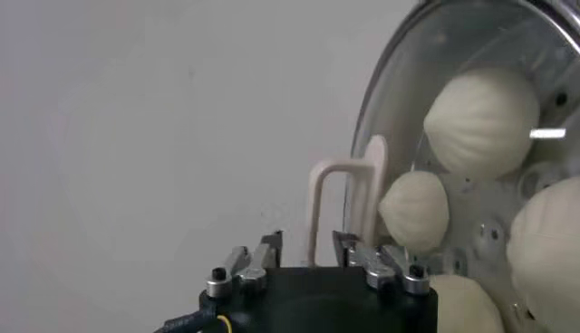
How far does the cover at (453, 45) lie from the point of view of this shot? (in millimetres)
233

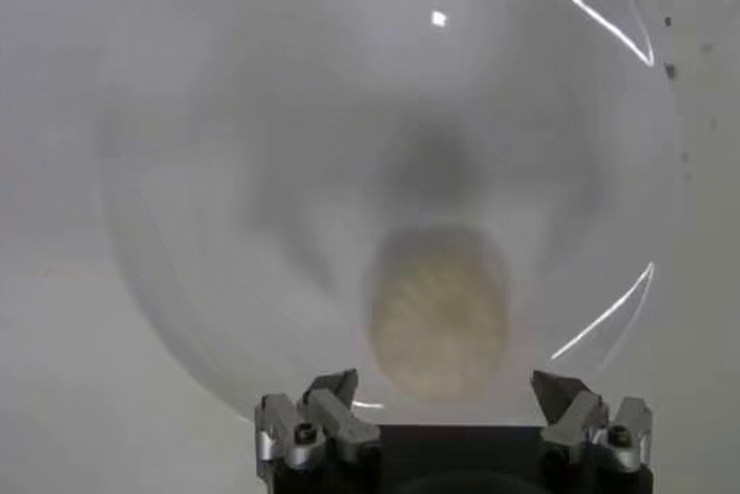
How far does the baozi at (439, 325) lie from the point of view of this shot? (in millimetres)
293

